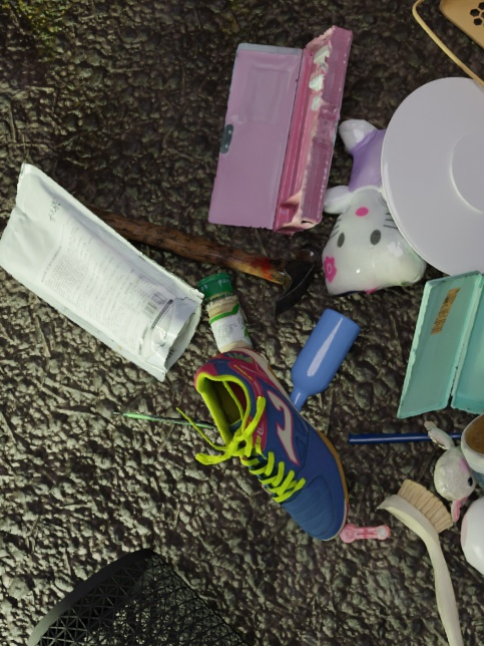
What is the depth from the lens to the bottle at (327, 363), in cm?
105.4
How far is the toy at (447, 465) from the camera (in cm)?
100.6
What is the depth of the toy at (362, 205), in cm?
104.7
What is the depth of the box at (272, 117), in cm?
109.1
